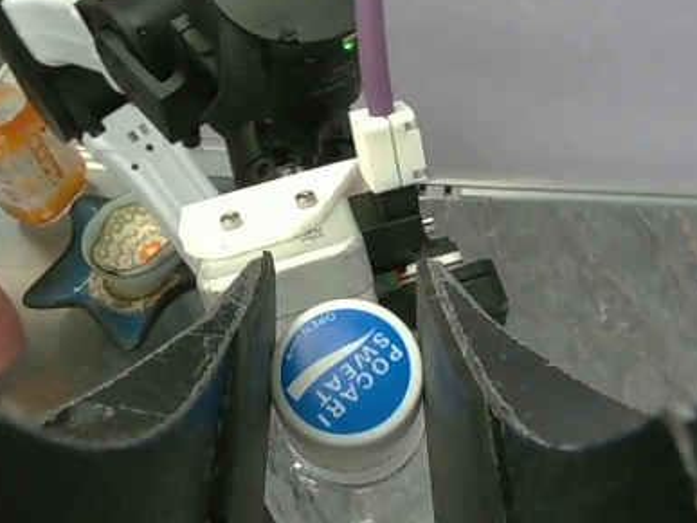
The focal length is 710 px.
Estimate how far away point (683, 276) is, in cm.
70.3
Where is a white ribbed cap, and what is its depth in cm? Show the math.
Position in the image: (348, 359)
Opposite edges: (344, 300), (350, 482)
Apparent span = sqrt((350 - 344)^2 + (482 - 300)^2) = 182 px
True span ≈ 3.2 cm
Depth = focal length * true span / apparent span = 710 * 3.2 / 182 = 12.5 cm
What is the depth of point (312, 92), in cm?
24.7
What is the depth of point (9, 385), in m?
0.699
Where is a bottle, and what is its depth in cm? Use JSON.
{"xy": [35, 174], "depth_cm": 76.7}
